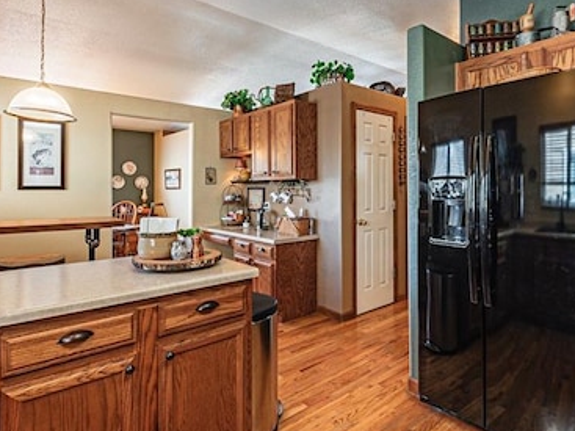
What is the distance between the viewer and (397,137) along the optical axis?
427 cm

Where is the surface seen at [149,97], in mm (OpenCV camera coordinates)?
(-1994, -1739, 5237)

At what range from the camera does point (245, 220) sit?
17.5 ft

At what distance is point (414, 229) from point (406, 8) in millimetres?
1801

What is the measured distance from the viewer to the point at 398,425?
2249 millimetres

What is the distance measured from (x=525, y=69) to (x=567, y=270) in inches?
49.9

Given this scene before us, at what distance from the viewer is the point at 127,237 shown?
19.7 feet

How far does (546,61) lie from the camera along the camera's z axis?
2130mm

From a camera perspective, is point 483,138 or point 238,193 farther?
point 238,193

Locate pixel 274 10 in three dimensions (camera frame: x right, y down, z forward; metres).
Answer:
(-0.10, -1.70, 2.85)

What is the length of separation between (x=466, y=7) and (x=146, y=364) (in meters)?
3.11

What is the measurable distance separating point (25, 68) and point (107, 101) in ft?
3.07

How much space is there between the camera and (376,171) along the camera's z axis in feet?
13.4

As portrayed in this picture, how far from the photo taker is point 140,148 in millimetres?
7666

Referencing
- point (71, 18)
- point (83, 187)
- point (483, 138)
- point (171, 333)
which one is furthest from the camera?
point (83, 187)

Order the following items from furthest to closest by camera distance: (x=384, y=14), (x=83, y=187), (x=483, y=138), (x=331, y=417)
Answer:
(x=83, y=187)
(x=384, y=14)
(x=331, y=417)
(x=483, y=138)

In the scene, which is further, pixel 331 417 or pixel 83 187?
pixel 83 187

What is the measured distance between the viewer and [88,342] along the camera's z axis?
142 centimetres

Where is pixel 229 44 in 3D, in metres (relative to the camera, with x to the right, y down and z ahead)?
(-0.69, -2.06, 4.21)

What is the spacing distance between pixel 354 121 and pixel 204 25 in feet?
6.23

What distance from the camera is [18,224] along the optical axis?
2.79m

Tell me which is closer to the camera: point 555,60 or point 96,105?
point 555,60

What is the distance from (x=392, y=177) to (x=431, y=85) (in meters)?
1.97
